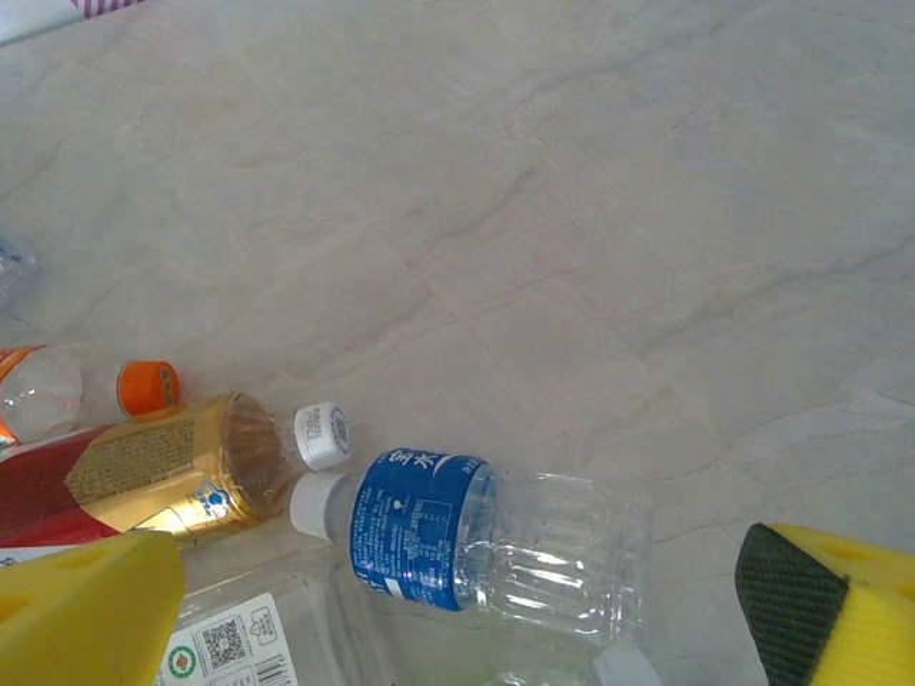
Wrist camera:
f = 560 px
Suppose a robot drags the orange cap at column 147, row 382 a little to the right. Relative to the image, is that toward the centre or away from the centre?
toward the centre
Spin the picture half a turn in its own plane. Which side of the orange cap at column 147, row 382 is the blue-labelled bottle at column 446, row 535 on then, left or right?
left
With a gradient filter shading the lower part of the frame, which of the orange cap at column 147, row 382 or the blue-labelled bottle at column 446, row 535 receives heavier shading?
the blue-labelled bottle
